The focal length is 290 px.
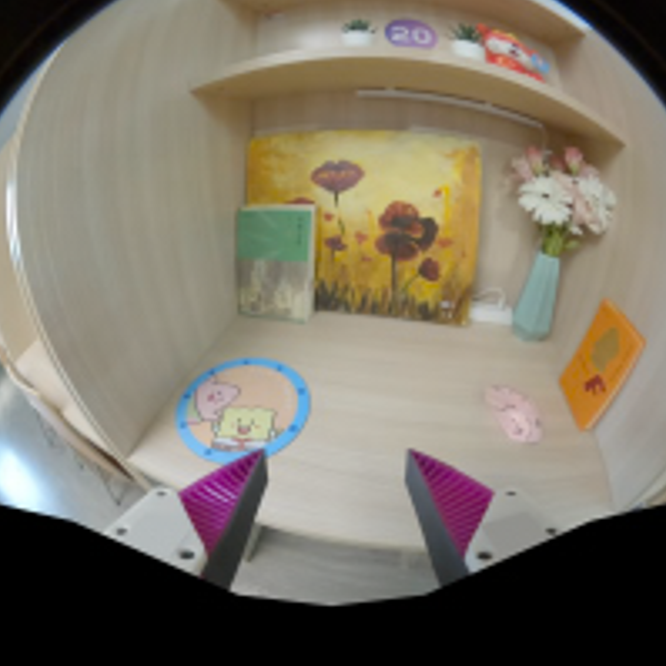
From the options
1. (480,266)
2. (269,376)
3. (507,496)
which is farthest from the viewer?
(480,266)

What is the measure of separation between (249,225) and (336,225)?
18.2 centimetres

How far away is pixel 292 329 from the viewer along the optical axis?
598 millimetres

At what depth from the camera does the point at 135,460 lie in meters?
0.33

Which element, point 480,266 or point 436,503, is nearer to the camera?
point 436,503

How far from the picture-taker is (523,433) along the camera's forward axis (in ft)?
1.11

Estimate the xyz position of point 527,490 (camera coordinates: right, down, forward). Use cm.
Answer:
(25.8, 20.6, 27.8)

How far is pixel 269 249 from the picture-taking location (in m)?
0.58

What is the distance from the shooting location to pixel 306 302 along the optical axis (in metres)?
0.60

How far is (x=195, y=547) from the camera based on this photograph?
6.4 cm

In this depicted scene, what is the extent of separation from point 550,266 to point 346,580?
109.2 cm

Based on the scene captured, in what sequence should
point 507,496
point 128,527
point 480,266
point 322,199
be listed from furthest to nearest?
point 480,266
point 322,199
point 507,496
point 128,527

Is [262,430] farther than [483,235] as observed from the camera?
No

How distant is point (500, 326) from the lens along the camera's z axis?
593 millimetres

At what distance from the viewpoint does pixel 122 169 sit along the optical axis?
0.829 feet

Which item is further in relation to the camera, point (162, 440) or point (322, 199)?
point (322, 199)

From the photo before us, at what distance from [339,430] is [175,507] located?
1.049 ft

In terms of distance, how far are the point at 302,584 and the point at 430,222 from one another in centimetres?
113.5

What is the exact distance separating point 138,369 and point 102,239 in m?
0.20

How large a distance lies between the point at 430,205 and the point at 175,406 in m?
0.58

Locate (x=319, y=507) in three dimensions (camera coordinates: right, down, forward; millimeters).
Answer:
(-15, 199, 293)

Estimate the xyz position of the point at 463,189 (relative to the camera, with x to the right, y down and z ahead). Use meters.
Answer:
(0.254, -0.282, 0.479)

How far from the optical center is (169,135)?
1.023 feet
